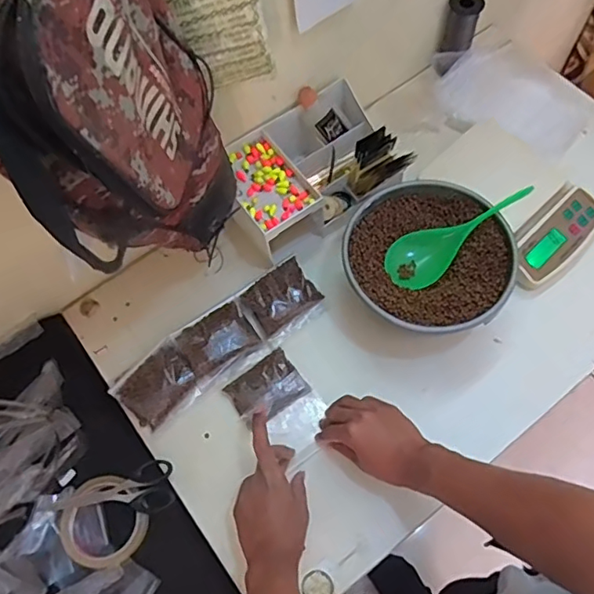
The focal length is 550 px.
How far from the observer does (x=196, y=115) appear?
495 mm

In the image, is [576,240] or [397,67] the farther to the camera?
[397,67]

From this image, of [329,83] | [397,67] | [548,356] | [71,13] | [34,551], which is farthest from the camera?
[397,67]

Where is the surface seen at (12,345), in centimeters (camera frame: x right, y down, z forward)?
(-36.8, 6.4, 71.7)

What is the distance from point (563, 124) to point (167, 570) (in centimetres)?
79.6

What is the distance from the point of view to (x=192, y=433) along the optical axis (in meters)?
0.674

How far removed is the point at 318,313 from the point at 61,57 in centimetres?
46.5

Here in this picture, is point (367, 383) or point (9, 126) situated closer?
point (9, 126)

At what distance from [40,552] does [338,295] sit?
0.461m

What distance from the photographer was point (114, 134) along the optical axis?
381 millimetres

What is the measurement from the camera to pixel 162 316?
752mm

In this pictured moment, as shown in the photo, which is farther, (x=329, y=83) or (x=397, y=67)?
(x=397, y=67)

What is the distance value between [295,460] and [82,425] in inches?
10.32

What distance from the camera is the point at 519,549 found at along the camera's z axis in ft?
1.428

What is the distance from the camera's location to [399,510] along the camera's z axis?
622 mm

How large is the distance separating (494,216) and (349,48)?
305 millimetres

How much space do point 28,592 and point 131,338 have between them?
0.999 feet

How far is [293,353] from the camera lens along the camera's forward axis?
728mm

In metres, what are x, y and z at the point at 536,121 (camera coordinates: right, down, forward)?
(0.349, -0.256, 0.804)

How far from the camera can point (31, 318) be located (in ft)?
2.437

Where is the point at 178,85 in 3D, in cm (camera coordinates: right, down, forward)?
(-10.0, -17.9, 46.7)

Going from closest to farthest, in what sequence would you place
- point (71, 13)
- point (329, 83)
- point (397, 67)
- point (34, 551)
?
point (71, 13), point (34, 551), point (329, 83), point (397, 67)

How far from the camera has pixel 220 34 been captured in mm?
524
